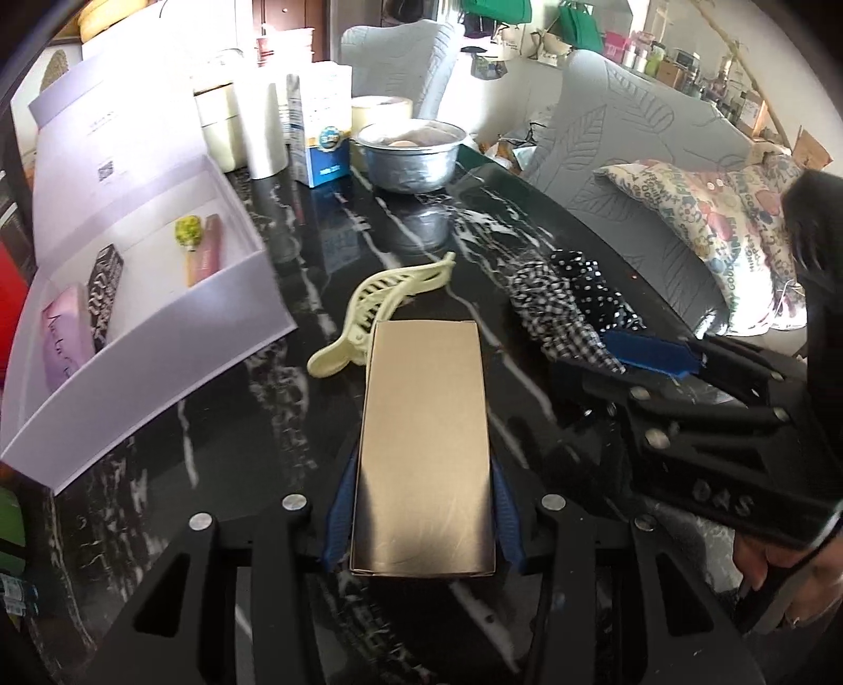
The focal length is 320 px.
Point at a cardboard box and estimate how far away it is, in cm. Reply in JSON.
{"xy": [422, 505], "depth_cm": 9.4}
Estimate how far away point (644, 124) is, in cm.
28.9
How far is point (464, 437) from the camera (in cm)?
10.9
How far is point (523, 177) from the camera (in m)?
0.469
